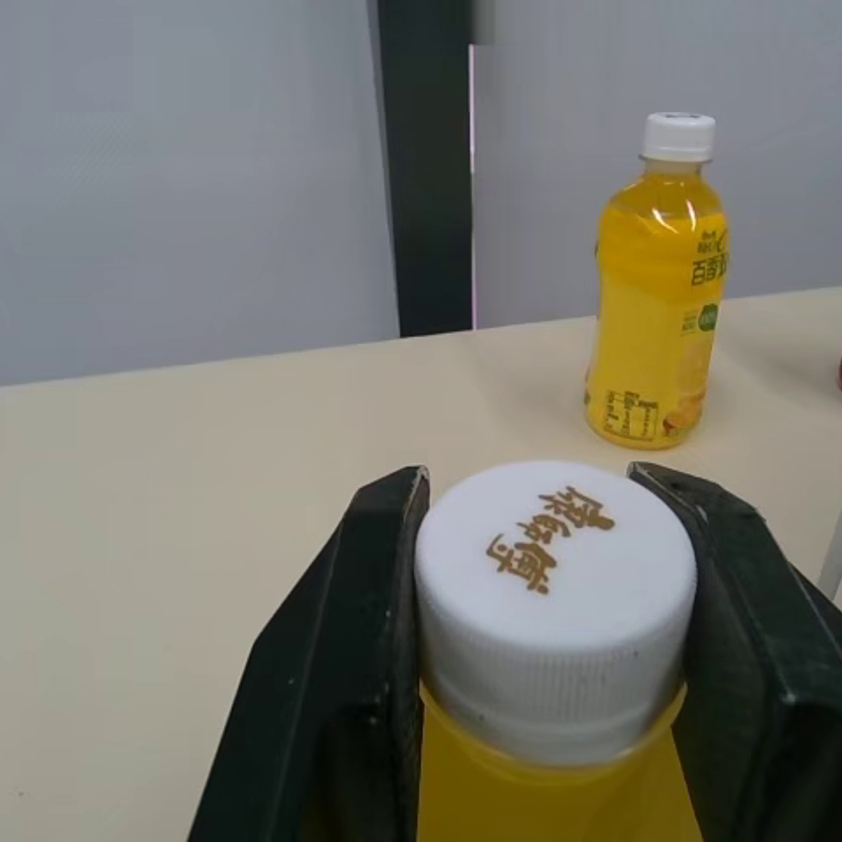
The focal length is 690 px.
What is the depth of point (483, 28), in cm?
52.1
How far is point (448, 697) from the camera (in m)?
0.073
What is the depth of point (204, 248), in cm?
54.2
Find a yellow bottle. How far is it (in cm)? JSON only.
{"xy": [663, 227], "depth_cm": 30.1}
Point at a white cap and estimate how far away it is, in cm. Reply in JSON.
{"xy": [558, 570], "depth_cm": 7.3}
